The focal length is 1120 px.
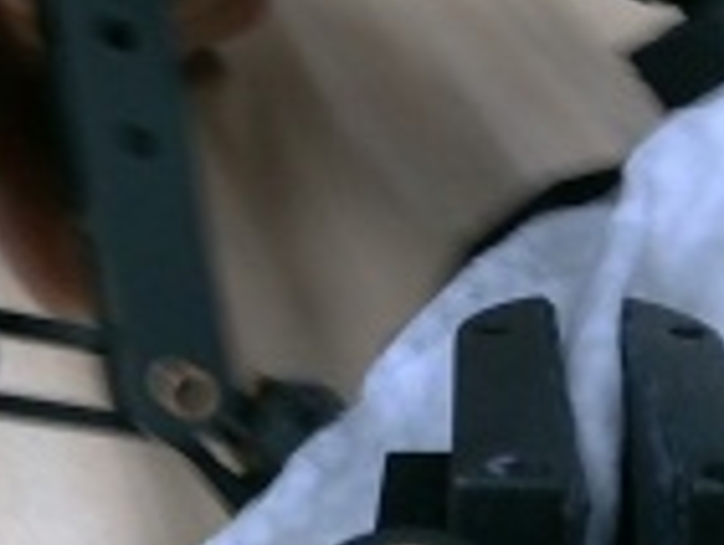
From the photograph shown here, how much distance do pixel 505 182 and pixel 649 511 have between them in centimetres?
11.2

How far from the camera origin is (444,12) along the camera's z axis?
21.1 centimetres

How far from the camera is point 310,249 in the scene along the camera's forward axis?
175 millimetres

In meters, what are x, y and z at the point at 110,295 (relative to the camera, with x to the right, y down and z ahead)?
(-0.023, 0.002, 0.105)

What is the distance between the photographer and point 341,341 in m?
0.164

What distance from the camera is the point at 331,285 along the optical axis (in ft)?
0.560

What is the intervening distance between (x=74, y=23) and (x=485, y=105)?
0.100 m

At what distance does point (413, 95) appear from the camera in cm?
19.7

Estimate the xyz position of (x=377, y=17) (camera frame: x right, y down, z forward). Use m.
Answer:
(0.003, -0.047, 0.211)

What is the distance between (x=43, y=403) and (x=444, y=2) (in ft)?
0.426

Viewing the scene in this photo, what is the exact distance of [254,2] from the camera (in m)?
0.174

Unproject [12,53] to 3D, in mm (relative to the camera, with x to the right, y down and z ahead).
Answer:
(-35, -22, 117)

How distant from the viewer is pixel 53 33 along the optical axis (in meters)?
0.109

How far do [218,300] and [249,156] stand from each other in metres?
0.085

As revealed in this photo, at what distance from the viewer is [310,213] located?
0.593 ft

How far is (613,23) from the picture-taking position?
20.6 cm

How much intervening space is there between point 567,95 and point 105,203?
0.110 metres

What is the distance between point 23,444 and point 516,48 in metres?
0.109
